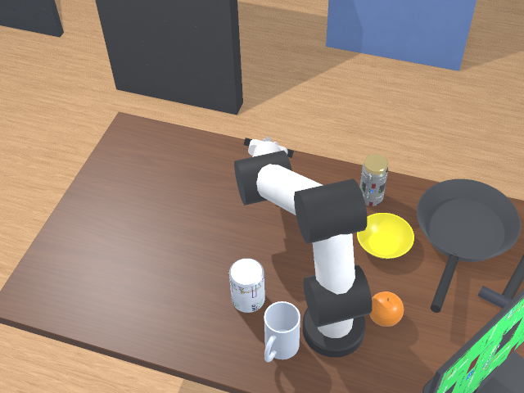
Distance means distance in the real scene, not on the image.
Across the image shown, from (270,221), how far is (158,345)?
410 millimetres

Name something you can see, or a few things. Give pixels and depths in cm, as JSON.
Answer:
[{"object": "jar", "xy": [373, 179], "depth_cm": 165.6}, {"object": "bowl", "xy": [386, 236], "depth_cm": 167.2}]

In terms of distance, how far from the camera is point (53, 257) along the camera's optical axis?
5.441ft

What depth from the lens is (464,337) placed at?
150.0cm

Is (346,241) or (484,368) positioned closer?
(484,368)

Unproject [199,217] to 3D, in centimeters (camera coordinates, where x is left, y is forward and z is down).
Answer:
(15.3, 172.7, 5.1)

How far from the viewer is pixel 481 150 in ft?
9.898

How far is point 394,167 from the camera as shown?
296.4 centimetres

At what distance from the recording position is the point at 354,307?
1371 mm

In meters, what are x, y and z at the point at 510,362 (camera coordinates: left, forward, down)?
(-0.511, 1.451, 0.341)

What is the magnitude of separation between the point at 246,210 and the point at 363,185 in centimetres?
29.2

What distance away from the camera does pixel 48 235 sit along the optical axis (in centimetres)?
170.1

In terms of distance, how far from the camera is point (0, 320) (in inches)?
61.67

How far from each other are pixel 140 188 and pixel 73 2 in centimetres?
234.2

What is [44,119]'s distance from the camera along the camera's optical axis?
3.201m

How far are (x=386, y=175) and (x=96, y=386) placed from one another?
1.291 m

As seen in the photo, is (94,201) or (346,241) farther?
(94,201)

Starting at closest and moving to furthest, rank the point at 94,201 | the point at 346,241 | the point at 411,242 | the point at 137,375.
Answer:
the point at 346,241 < the point at 411,242 < the point at 94,201 < the point at 137,375
